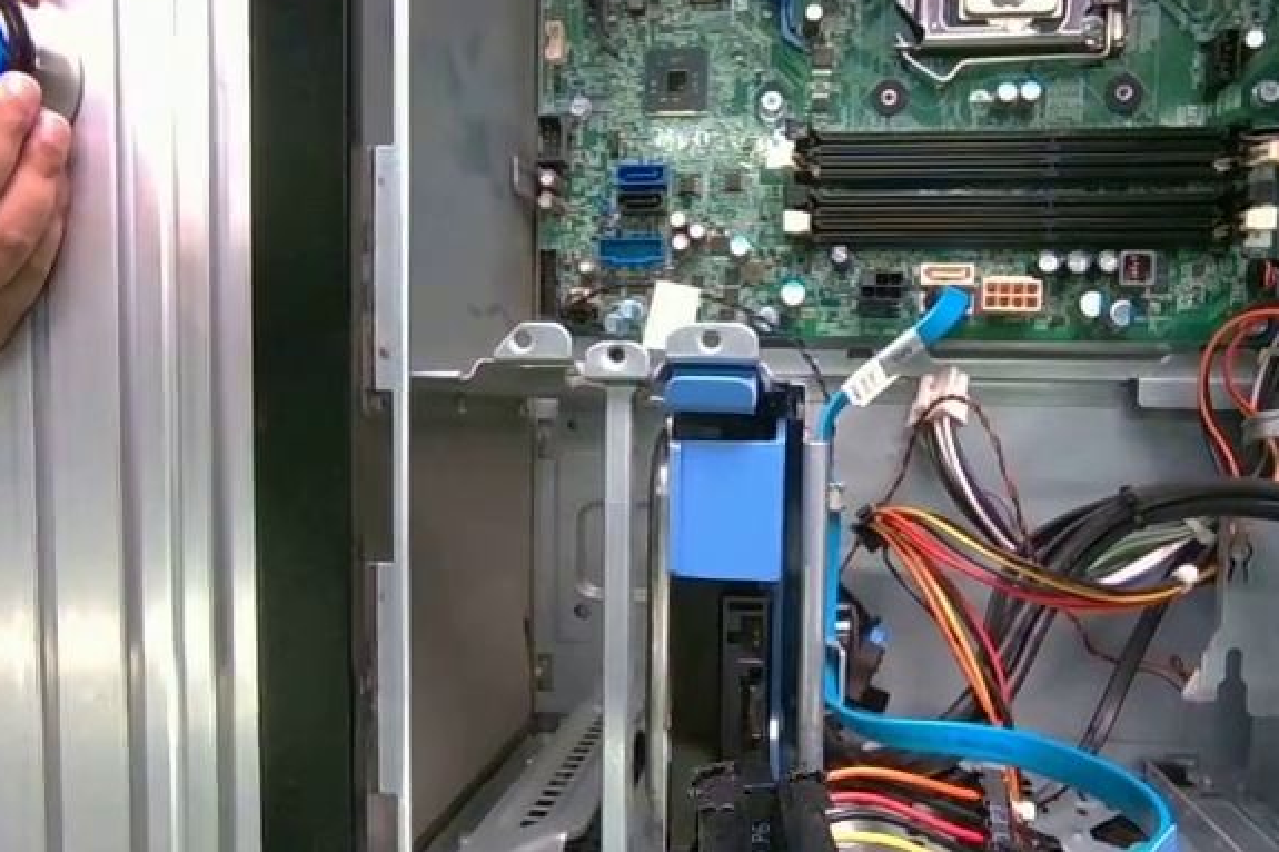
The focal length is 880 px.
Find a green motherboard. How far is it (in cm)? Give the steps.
Location: (819, 127)
Opposite edges: (541, 136), (1273, 136)
Apparent size = 1273 - 541 = 732 px
Physical size ≈ 23.6 cm
Depth = focal length * physical size / apparent size = 880 * 23.6 / 732 = 28.4 cm
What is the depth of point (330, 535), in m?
0.160
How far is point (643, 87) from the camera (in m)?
0.306
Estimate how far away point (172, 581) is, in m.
0.357
